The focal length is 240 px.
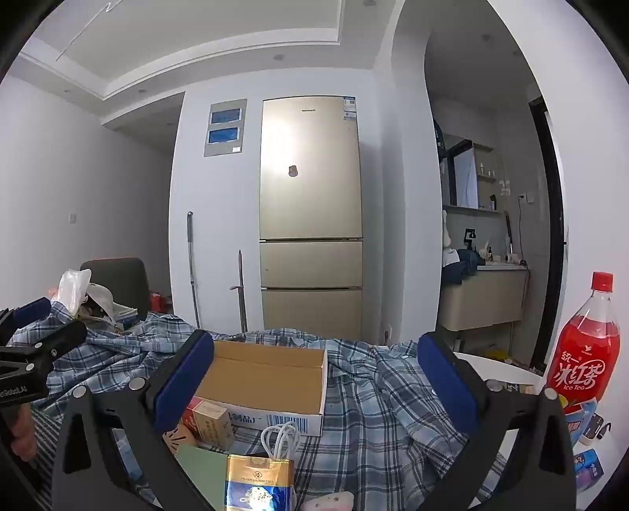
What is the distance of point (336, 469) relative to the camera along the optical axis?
183 mm

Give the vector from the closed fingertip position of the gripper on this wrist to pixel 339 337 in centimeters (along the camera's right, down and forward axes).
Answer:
(13.9, 35.9, 111.1)

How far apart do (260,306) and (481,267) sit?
61.01 inches

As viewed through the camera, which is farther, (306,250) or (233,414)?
(306,250)

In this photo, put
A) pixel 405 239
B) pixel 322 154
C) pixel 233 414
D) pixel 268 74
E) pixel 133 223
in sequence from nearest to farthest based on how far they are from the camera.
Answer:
1. pixel 233 414
2. pixel 322 154
3. pixel 405 239
4. pixel 268 74
5. pixel 133 223

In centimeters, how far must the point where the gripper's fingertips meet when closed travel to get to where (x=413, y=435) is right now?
19.6

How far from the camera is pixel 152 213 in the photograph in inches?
113.16

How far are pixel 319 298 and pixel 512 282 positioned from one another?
1.315 metres

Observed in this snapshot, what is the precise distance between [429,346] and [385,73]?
1860 mm

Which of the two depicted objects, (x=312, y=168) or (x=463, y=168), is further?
(x=463, y=168)

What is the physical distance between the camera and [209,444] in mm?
205

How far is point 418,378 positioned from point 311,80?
2.124 metres

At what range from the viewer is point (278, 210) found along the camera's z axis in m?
1.189

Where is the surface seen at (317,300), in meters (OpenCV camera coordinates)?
(0.020, 0.191, 1.225)

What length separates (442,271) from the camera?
4.269 feet

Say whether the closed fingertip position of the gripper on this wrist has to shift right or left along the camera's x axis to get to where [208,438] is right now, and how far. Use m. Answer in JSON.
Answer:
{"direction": "left", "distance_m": 0.122}

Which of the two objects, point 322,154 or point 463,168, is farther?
point 463,168

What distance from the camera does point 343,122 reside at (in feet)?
3.717

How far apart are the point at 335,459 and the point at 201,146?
2092 millimetres

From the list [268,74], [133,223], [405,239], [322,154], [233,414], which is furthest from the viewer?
[133,223]

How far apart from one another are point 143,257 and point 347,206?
9.556ft

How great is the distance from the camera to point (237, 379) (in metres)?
0.360

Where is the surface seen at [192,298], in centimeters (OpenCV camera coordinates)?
(-97.8, 29.3, 176.6)

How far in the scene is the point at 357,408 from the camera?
11.41 inches

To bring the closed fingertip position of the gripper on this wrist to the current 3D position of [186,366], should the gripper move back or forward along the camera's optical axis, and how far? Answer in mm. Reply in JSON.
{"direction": "back", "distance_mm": 49}

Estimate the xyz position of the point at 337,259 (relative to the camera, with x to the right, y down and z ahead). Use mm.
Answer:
(120, -16, 1204)

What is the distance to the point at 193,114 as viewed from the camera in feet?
5.343
